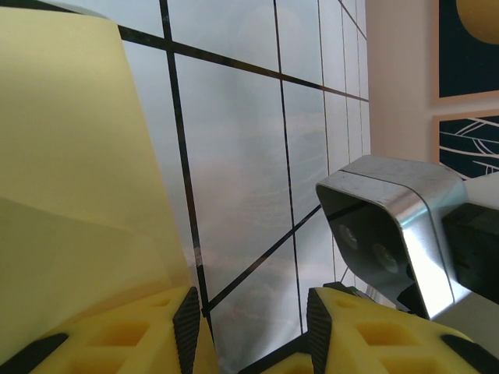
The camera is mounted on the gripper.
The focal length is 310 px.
**Side offset from my fingertips to the yellow paper sheet near (89, 231), in millimetres?**
left by 42

**Would you say the end effector should go up or down, in its camera view, to point directly at the yellow paper sheet near (89, 231)?**
up

